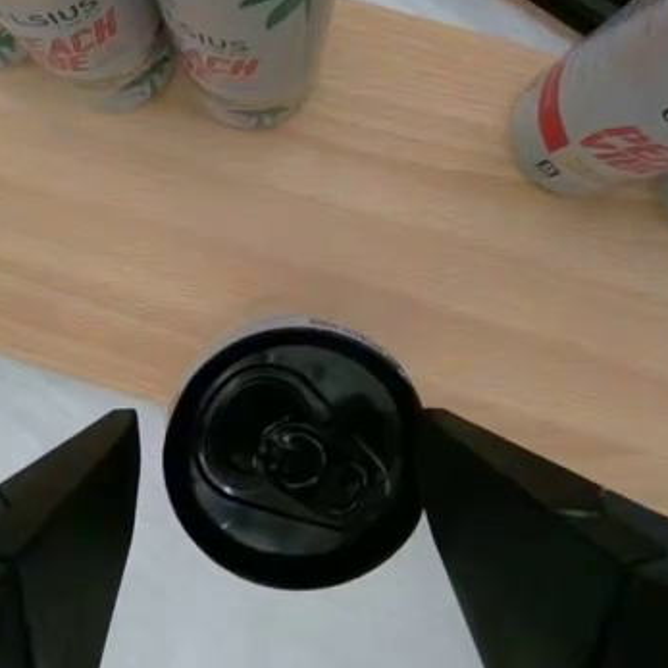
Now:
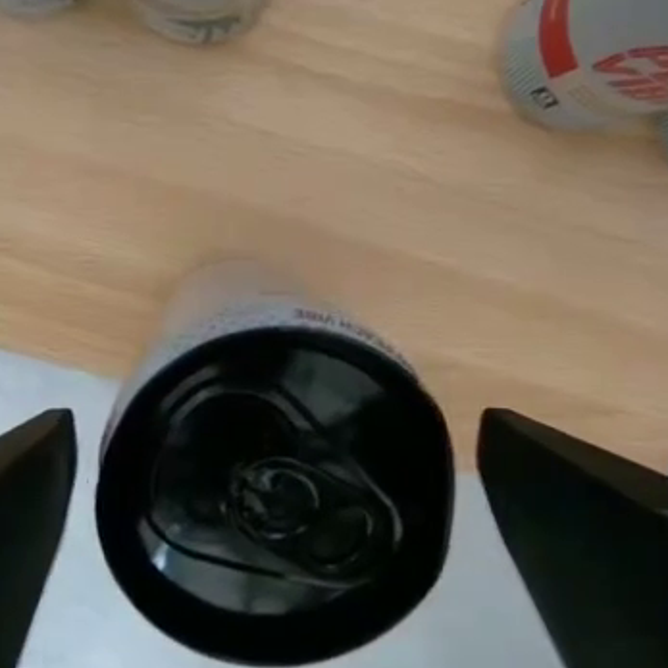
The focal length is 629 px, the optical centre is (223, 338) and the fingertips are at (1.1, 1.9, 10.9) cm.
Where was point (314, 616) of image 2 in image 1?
[325, 558]
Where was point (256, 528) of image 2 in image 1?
[280, 477]
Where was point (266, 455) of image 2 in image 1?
[288, 422]
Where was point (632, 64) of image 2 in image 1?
[609, 141]
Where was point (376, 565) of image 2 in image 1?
[371, 514]
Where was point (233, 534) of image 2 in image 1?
[262, 481]
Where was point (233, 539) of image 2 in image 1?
[262, 486]
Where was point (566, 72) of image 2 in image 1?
[561, 147]
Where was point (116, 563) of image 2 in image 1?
[179, 500]
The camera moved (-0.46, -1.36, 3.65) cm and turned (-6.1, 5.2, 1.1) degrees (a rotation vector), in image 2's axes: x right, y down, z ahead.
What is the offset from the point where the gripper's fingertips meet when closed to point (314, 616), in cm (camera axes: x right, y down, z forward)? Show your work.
Match in image 1: (325, 558)
Lens distortion: small
Corrected for the turn = (325, 558) rotated by (6.1, -5.2, -1.1) degrees = (268, 482)
Parallax in y = 482 - 616 = -134 px
Pixels from centre = 482 - 338 = 144 px
Depth = (focal length * move down - pixels from centre * move ahead) / parallax = (629 * (-1.36) - 144 * 3.65) / (-134) = (-855.44 - 525.6) / (-134) = -1381.04 / (-134) = 10.3 cm
Right of the camera = (x - centre x) * depth / focal length = (314 - 223) * 10.3 / 629 = 1.5 cm
Down from the camera = (y - centre y) * depth / focal length = (616 - 338) * 10.3 / 629 = 4.6 cm
From the fingertips = (right, down, depth) - fingertips = (1.5, 4.6, 10.3) - (1.1, 1.9, 10.9) = (0.4, 2.7, -0.6) cm
Between the fingers? no
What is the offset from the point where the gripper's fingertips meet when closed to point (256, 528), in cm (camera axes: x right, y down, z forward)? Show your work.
Match in image 1: (280, 477)
Lens distortion: small
Corrected for the turn = (280, 477) rotated by (6.1, -5.2, -1.1) degrees = (224, 407)
Parallax in y = 407 - 528 = -121 px
Pixels from centre = 407 - 338 = 69 px
Depth = (focal length * move down - pixels from centre * move ahead) / parallax = (629 * (-1.36) - 69 * 3.65) / (-121) = (-855.44 - 251.85) / (-121) = -1107.29 / (-121) = 9.2 cm
Right of the camera = (x - centre x) * depth / focal length = (256 - 223) * 9.2 / 629 = 0.5 cm
Down from the camera = (y - centre y) * depth / focal length = (528 - 338) * 9.2 / 629 = 2.8 cm
From the fingertips = (right, down, depth) - fingertips = (0.5, 2.8, 9.2) - (1.1, 1.9, 10.9) = (-0.6, 0.9, -1.7) cm
Between the fingers? yes
